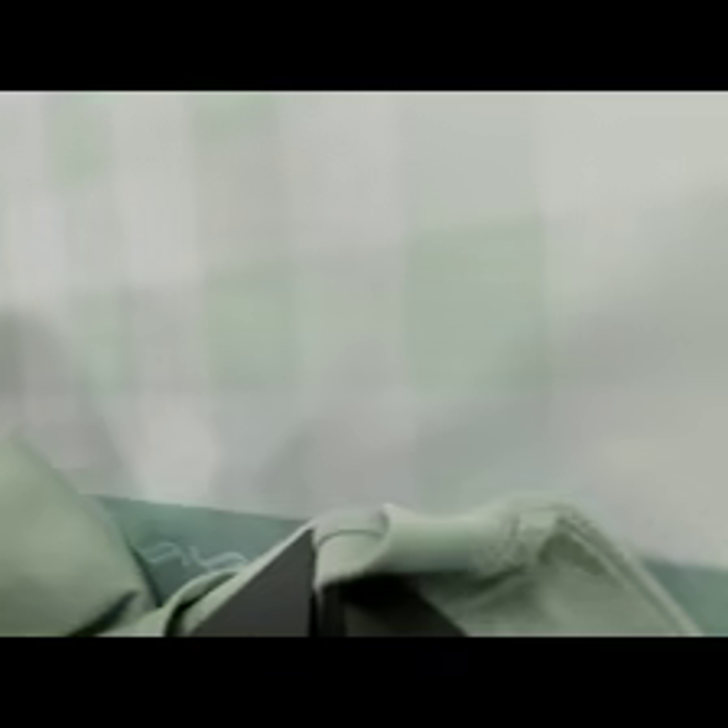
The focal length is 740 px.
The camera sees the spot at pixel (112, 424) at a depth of 292 mm.
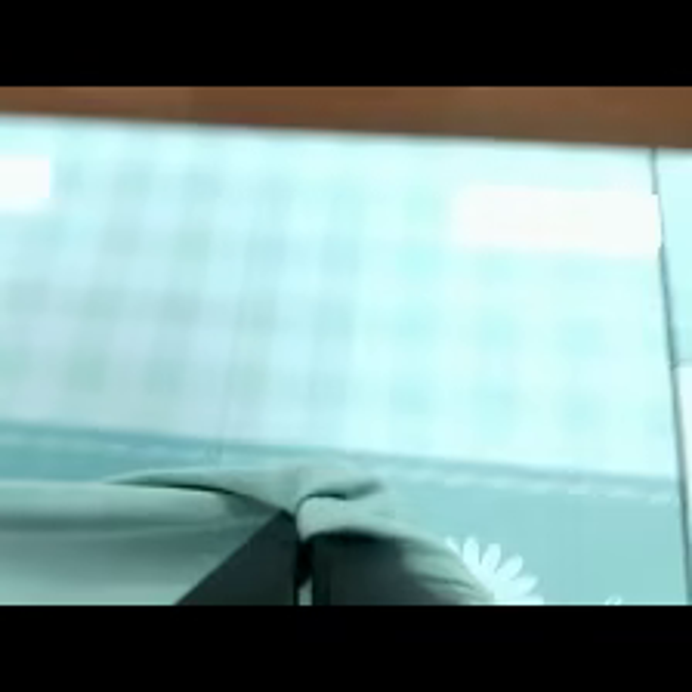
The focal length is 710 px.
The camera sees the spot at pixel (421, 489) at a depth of 647 mm.
